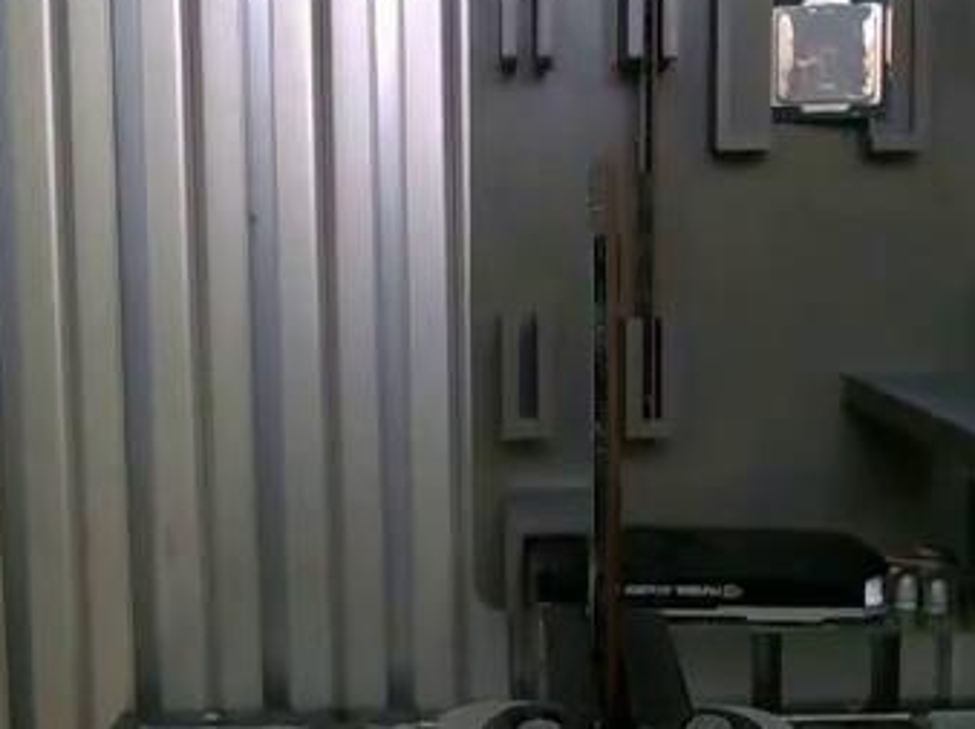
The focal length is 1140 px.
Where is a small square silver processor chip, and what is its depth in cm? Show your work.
Location: (826, 36)
Opposite edges: (774, 57), (889, 57)
Apparent size = 889 - 774 = 115 px
Physical size: about 3.4 cm
Distance from the camera = focal length * physical size / apparent size = 1140 * 3.4 / 115 = 33.7 cm
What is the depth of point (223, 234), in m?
0.348
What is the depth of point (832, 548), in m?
0.306
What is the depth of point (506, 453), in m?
0.351
